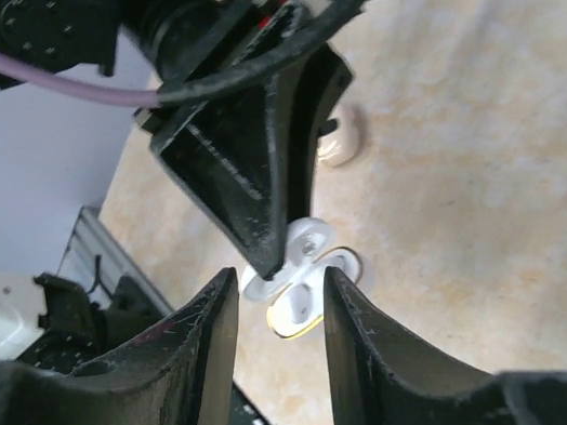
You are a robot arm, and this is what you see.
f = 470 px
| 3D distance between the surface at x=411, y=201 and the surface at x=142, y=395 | 12.3 inches |
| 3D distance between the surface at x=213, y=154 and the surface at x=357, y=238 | 7.1 inches |
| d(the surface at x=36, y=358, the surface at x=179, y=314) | 16.0 inches |
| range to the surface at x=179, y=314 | 4.1 inches |
